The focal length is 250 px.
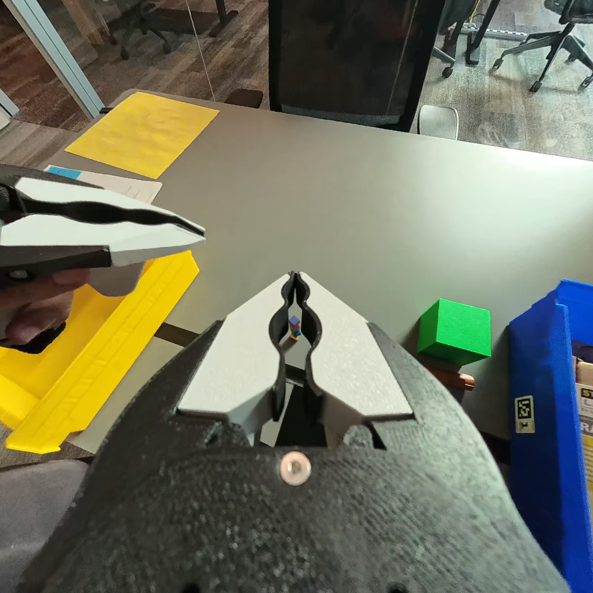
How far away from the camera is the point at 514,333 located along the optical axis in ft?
1.126

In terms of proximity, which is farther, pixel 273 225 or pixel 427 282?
pixel 273 225

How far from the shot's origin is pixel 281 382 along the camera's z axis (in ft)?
0.238

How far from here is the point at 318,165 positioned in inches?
20.87

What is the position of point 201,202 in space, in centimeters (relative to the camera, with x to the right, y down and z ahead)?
(-18.9, -18.7, 49.5)

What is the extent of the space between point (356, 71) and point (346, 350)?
3.114 ft

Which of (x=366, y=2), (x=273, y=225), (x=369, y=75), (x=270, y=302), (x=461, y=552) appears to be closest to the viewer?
(x=461, y=552)

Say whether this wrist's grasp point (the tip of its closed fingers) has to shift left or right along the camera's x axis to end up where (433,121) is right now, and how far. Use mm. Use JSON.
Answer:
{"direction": "right", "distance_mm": 351}

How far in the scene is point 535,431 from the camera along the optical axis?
0.266 meters

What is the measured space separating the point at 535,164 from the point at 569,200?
4.05 inches

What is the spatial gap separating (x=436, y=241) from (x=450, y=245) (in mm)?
23

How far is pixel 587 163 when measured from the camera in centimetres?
50.1

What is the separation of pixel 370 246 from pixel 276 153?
31.2 cm

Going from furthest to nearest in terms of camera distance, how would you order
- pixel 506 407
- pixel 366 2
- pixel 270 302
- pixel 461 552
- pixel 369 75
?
pixel 369 75 > pixel 366 2 > pixel 506 407 > pixel 270 302 > pixel 461 552

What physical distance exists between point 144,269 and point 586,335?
0.654 meters

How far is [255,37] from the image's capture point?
244.9 cm

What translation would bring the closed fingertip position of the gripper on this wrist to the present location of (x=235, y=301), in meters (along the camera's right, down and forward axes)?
(-0.097, 0.023, 0.245)

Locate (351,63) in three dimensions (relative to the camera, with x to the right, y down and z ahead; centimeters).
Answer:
(15.8, -67.3, 71.9)

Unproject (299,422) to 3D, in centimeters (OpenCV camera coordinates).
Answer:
(0.3, 16.1, 32.0)

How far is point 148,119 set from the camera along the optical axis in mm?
626

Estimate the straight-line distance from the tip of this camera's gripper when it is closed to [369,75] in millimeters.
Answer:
882

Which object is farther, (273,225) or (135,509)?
(273,225)

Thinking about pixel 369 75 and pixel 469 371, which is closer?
pixel 469 371

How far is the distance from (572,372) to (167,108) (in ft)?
2.994

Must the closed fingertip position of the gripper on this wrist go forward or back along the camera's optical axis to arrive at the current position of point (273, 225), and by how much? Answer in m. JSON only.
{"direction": "forward", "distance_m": 0.310}

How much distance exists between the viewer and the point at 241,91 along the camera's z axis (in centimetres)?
73.9

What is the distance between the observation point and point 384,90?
74.6 cm
